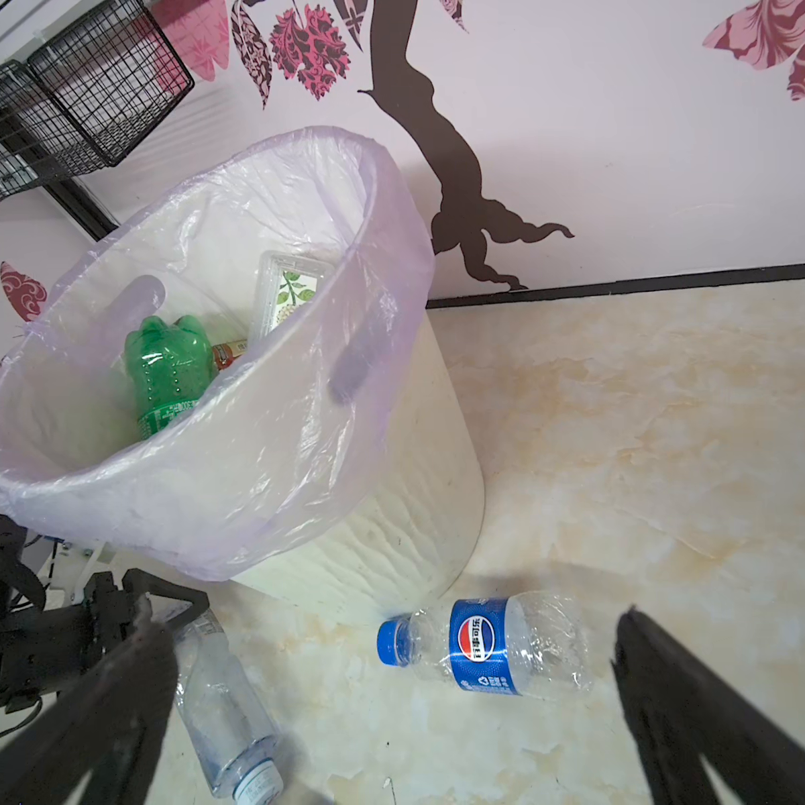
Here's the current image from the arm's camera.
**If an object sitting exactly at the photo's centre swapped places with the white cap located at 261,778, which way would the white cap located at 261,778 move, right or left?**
right

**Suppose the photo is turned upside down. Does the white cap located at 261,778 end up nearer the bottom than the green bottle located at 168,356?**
no

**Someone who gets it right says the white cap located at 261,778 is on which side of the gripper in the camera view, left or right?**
left

